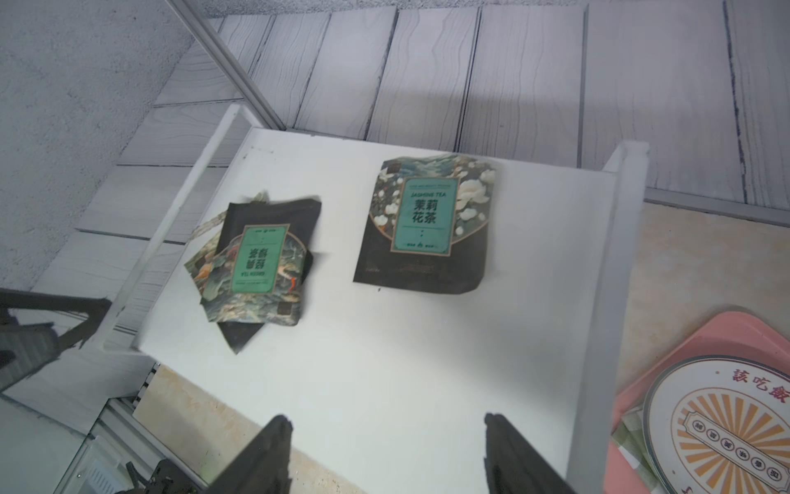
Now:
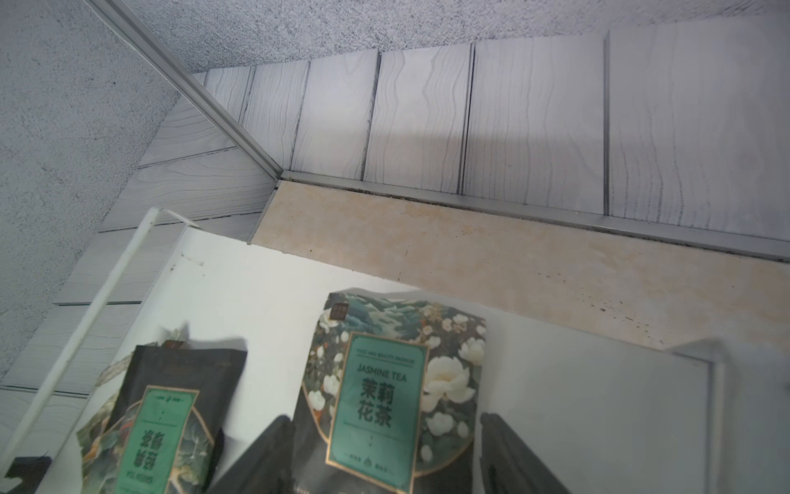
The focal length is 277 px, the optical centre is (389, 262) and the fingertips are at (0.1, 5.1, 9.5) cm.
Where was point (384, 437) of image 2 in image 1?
[430, 229]
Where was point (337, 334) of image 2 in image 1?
[393, 180]
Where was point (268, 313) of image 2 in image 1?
[335, 178]
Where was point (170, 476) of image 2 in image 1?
[277, 270]
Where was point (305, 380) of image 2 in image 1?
[371, 211]
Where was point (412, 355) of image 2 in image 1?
[449, 182]
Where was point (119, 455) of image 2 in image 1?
[231, 266]
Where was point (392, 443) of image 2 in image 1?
[436, 231]
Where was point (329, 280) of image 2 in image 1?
[381, 156]
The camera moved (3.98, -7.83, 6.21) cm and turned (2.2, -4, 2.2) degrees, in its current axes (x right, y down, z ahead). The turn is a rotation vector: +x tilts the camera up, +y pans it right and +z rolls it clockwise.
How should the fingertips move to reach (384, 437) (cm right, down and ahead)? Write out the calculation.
Match in image 1: (430, 229)
Lens distortion: small, but non-square pixels can throw off triangulation
Estimated depth ≈ 11.0 cm
Right of the camera ≈ -0.2 cm
Down from the camera ≈ 6.5 cm
From the fingertips = (right, down, depth) - fingertips = (-0.2, 6.5, 11.0) - (0.1, 5.1, 9.5) = (-0.3, 1.4, 1.5) cm
Between the fingers? no
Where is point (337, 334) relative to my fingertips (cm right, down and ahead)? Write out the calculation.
Match in image 1: (393, 180)
Lens distortion: small, but non-square pixels can throw off triangulation
Estimated depth ≈ 13.4 cm
Right of the camera ≈ -2.5 cm
Down from the camera ≈ 3.2 cm
From the fingertips = (right, down, depth) - fingertips = (-2.5, 3.2, 13.4) - (0.1, 5.1, 9.5) = (-2.6, -1.9, 3.9) cm
Between the fingers? no
